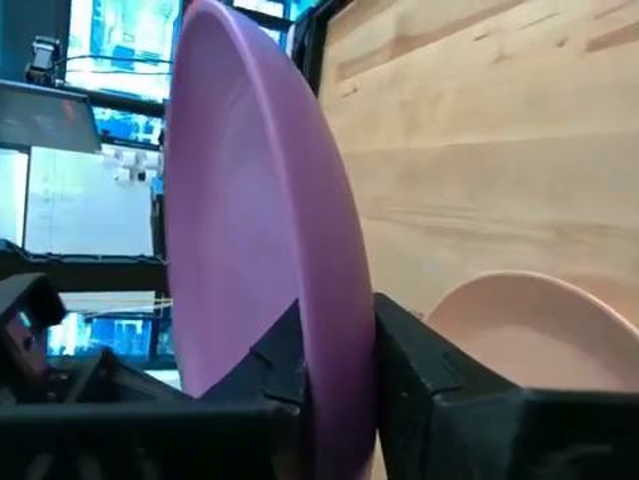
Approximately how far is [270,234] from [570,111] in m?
0.200

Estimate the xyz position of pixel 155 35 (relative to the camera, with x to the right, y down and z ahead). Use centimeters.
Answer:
(-117.9, -146.2, 302.2)

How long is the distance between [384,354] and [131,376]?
0.176 m

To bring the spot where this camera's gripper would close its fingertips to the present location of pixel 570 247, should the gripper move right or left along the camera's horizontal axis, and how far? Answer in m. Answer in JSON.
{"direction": "right", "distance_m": 0.131}

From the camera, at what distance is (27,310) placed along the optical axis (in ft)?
0.588

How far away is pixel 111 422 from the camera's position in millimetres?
34

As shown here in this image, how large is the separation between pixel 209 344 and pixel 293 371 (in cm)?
13.5

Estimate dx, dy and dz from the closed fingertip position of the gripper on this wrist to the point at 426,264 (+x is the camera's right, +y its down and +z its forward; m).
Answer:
(0.080, 0.001, 0.243)

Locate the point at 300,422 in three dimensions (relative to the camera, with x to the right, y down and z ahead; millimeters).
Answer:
(-3, 26, 61)

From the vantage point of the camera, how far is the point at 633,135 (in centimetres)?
21.6

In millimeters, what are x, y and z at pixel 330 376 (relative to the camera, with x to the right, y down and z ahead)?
(2, 23, 74)

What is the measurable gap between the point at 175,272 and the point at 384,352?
152 millimetres

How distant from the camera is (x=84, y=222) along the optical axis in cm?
270.8

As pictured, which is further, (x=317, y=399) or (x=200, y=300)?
(x=200, y=300)

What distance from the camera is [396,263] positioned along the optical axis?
1.287 feet

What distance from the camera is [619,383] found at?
0.210m

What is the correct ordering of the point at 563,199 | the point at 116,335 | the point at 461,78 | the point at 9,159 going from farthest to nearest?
1. the point at 116,335
2. the point at 9,159
3. the point at 461,78
4. the point at 563,199

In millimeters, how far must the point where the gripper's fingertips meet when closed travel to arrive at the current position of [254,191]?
64

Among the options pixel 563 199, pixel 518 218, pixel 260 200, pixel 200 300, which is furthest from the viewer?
pixel 518 218

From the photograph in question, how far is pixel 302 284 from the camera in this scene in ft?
0.245

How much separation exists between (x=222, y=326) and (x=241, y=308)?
2.0 centimetres

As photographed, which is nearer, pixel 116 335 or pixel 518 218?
pixel 518 218

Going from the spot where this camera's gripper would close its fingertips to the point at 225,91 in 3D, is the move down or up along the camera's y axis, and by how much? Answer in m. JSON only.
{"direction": "up", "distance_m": 0.074}

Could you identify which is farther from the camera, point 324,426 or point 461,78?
point 461,78

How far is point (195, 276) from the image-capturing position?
201mm

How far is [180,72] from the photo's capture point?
0.168 metres

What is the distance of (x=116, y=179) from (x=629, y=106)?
2931mm
